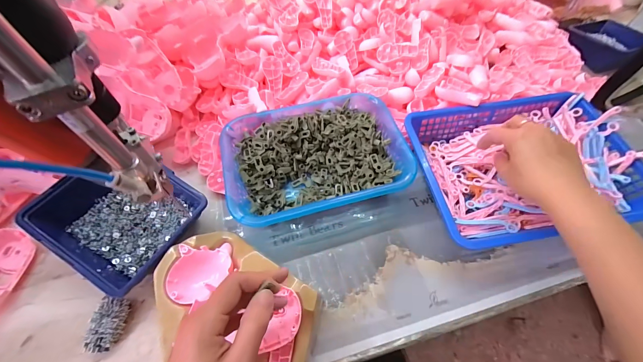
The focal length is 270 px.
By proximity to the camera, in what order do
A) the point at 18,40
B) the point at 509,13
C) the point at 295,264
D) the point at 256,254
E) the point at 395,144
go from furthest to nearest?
the point at 509,13 → the point at 395,144 → the point at 295,264 → the point at 256,254 → the point at 18,40

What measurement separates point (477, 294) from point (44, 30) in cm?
43.5

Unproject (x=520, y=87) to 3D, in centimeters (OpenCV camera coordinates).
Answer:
(32.4, -15.2, 44.6)

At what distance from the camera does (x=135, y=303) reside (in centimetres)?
34.0

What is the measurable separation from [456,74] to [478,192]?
199mm

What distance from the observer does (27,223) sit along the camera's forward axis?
0.310m

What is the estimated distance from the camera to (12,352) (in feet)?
1.029

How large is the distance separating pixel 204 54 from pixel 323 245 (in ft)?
1.312

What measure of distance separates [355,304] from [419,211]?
0.531 ft

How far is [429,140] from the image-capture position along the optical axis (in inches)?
17.59

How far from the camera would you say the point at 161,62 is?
42.0 centimetres

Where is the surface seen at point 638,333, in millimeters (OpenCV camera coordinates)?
(253, 122, 219)

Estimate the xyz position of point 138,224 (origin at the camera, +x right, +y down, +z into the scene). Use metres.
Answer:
(-0.250, 0.060, 0.374)

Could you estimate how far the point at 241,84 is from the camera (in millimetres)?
465

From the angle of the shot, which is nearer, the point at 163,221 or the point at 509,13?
the point at 163,221

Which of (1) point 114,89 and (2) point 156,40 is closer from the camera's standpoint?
(1) point 114,89

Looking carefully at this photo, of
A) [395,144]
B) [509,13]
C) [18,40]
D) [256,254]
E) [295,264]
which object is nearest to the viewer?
[18,40]

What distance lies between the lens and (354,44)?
511 millimetres

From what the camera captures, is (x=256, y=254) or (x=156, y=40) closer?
(x=256, y=254)

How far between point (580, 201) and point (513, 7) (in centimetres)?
50.3

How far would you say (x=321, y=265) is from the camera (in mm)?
364

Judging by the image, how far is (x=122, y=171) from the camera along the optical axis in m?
0.166

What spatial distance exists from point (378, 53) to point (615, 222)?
1.251 ft
